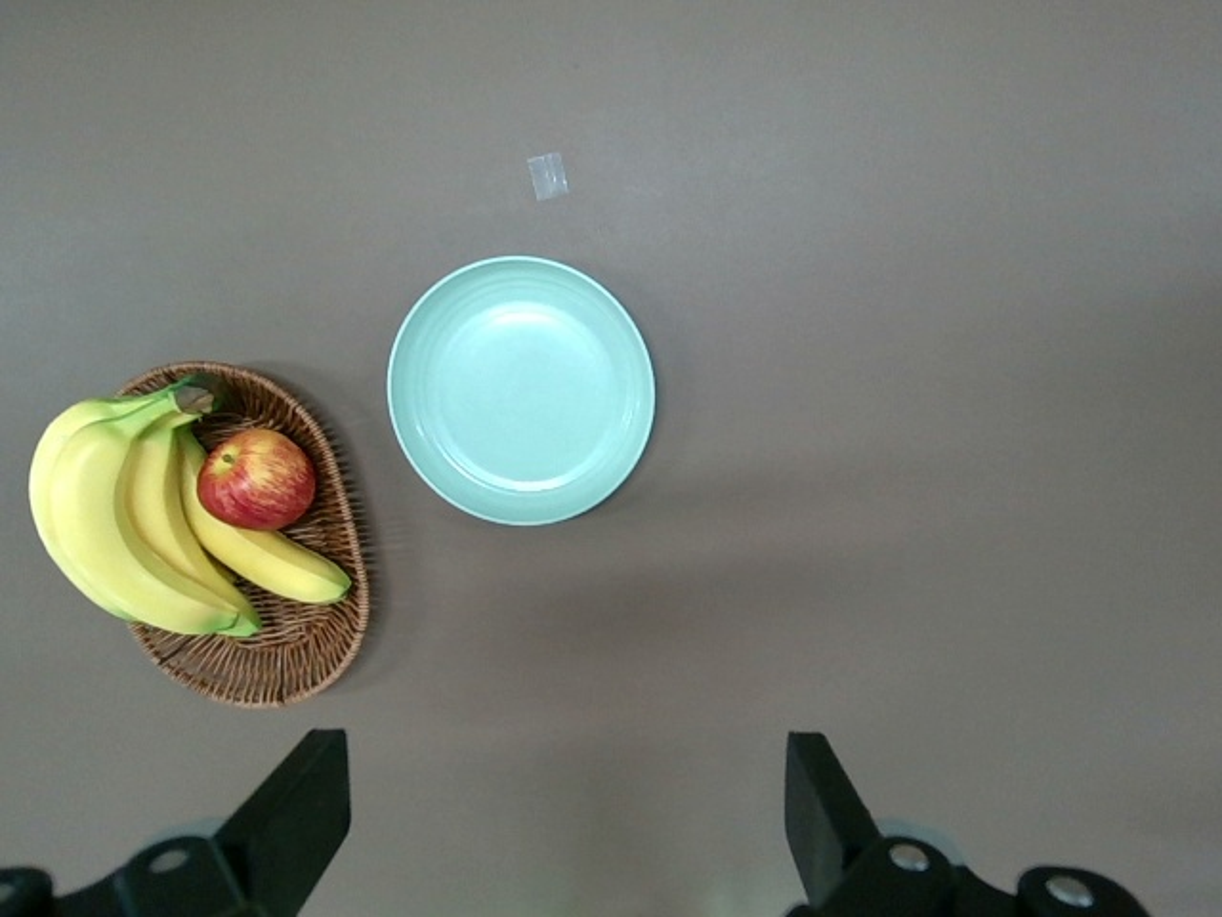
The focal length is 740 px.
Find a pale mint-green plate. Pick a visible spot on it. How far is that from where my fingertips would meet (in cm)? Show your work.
Where the fingertips would meet: at (570, 746), depth ≈ 16.4 cm
Pale mint-green plate: at (520, 381), depth ≈ 56.0 cm
Ahead = object depth - fingertip depth = 56.0 - 16.4 = 39.6 cm
Right of the fingertips ≈ -6.3 cm
Down from the fingertips ≈ -12.7 cm
Distance = √(ahead² + right² + down²) = √(39.6² + (-6.3)² + (-12.7)²) = 42.1 cm
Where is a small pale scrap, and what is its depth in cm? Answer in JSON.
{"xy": [548, 180], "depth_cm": 53.5}
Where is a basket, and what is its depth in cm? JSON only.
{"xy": [302, 648], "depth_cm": 60.8}
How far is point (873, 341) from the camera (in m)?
0.55
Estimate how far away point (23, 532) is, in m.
0.61
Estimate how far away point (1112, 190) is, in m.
0.52
